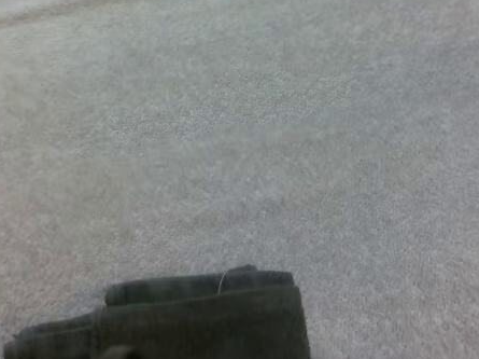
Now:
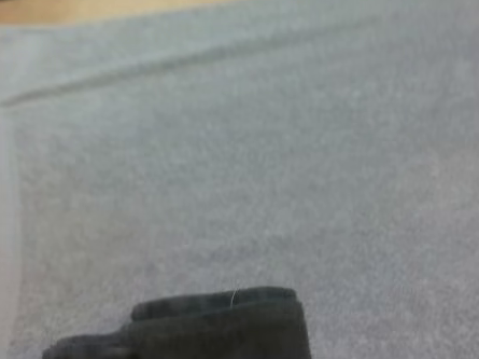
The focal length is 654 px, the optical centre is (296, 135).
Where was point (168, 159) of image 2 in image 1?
[143, 105]
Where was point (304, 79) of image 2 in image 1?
[298, 11]
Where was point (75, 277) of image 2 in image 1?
[40, 244]
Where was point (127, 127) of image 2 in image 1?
[94, 66]
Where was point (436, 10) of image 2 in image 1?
out of view
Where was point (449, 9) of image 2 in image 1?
out of view
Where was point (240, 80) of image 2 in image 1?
[224, 11]
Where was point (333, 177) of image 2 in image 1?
[331, 130]
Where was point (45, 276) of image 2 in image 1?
[6, 242]
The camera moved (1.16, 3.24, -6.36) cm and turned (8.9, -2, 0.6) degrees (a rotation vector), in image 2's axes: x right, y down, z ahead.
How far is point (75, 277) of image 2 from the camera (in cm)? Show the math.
Same point in image 1: (40, 244)
Lens distortion: small
Without the rotation = (40, 244) rotated by (-8.9, 2, -0.6) degrees = (58, 353)
Parallax in y = 353 - 277 = 76 px
Pixels from centre = 353 - 135 = 218 px
Depth = (focal length · move down - pixels from centre · move ahead) / parallax = (654 · 3.24 - 218 · (-6.36)) / 76 = (2118.96 - (-1386.48)) / 76 = 3505.44 / 76 = 46.1 cm
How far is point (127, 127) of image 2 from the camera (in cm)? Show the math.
Same point in image 1: (94, 66)
Lens distortion: small
Without the rotation = (94, 66) rotated by (-8.9, 2, -0.6) degrees = (119, 170)
Parallax in y = 170 - 127 = 43 px
Pixels from centre = 170 - 135 = 35 px
Depth = (focal length · move down - pixels from centre · move ahead) / parallax = (654 · 3.24 - 35 · (-6.36)) / 43 = (2118.96 - (-222.6)) / 43 = 2341.56 / 43 = 54.5 cm
